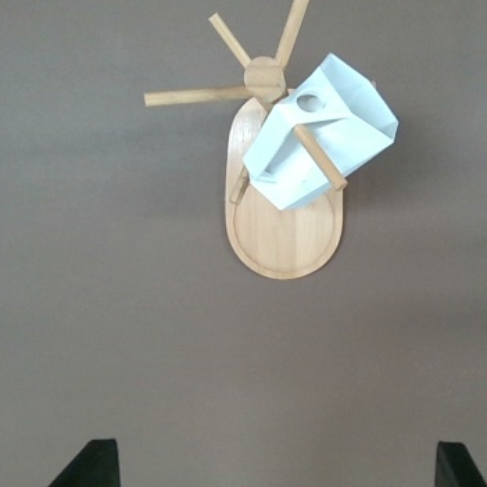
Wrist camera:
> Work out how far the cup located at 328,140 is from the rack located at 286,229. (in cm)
26.0 cm
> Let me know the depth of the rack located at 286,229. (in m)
0.637 m
